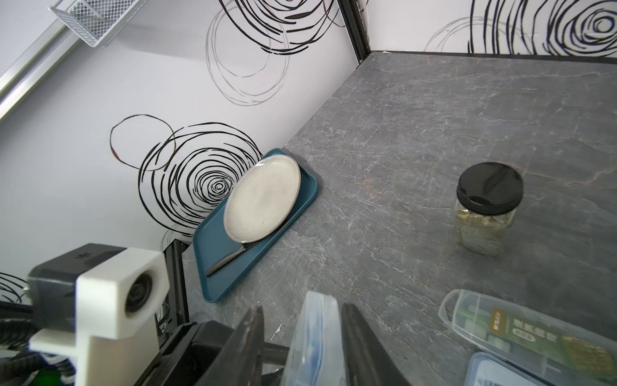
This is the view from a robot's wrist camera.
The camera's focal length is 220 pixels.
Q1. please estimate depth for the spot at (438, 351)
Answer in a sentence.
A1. The depth of the spot at (438, 351) is 8.7 inches.

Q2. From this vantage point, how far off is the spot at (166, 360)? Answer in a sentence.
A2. The spot at (166, 360) appears at a camera distance of 5.4 inches.

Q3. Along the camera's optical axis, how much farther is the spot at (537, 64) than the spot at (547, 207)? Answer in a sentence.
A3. Subtracting the depth of the spot at (547, 207) from that of the spot at (537, 64) gives 3.4 inches.

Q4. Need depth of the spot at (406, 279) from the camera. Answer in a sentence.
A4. From the viewpoint of this photo, the spot at (406, 279) is 10.4 inches away.

